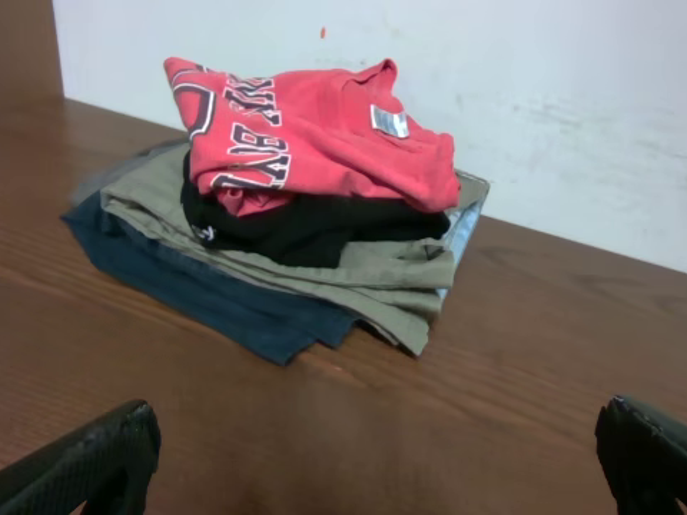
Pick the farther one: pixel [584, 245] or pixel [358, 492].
pixel [584, 245]
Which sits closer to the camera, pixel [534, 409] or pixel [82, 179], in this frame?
pixel [534, 409]
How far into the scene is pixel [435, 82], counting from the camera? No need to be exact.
532 millimetres
